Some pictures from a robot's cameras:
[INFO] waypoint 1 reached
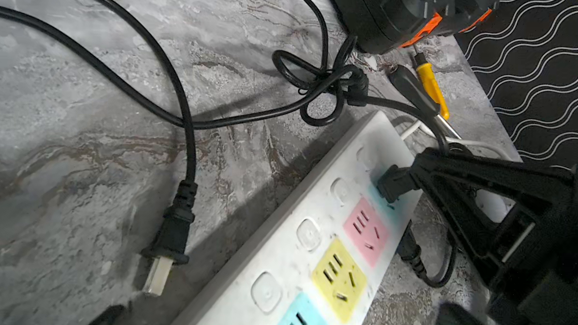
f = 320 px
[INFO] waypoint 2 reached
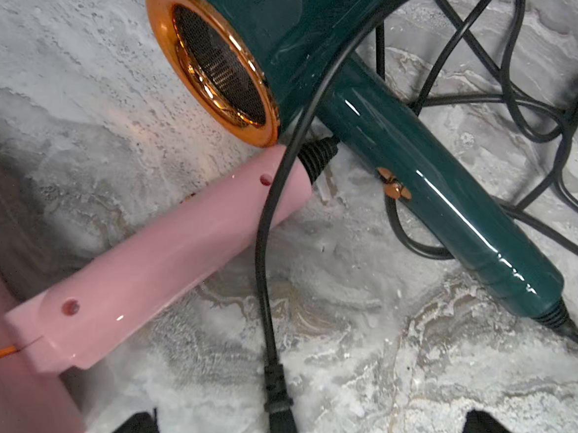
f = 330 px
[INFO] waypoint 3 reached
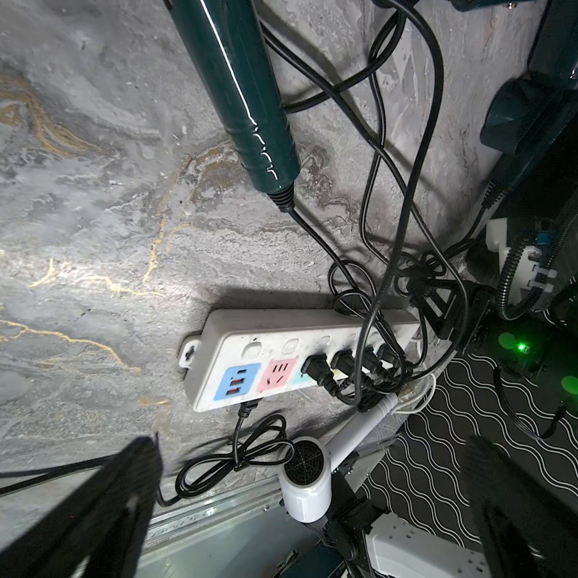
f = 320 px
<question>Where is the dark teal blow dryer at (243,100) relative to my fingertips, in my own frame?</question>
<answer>Move the gripper 32 mm to the left, 87 mm up and 104 mm forward.</answer>
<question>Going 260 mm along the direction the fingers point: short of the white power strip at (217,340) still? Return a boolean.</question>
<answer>false</answer>
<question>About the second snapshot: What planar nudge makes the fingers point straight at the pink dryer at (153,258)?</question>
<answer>Correction is 67 mm to the left and 21 mm up.</answer>
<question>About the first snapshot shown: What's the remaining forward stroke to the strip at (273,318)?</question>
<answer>Roughly 39 mm ahead of the tips.</answer>
